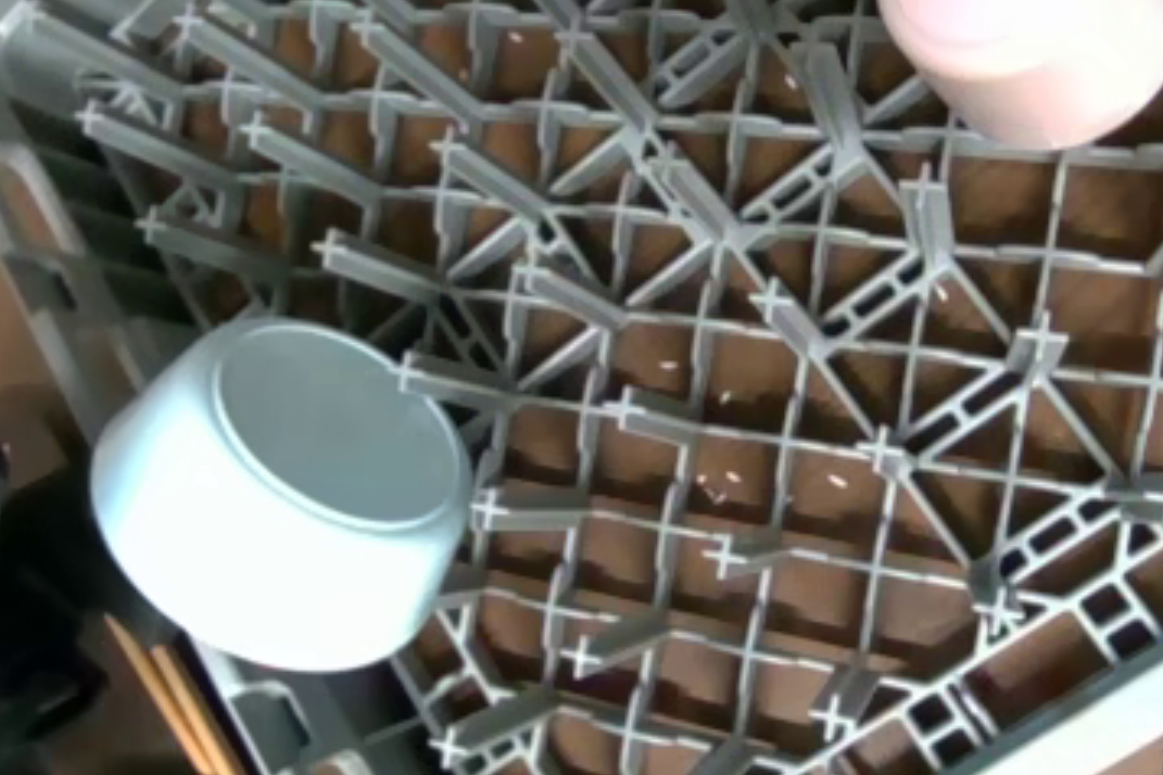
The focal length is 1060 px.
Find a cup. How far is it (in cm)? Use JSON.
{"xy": [281, 477], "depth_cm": 29.6}
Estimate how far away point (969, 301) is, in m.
0.36
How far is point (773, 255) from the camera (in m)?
0.39
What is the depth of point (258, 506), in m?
0.29
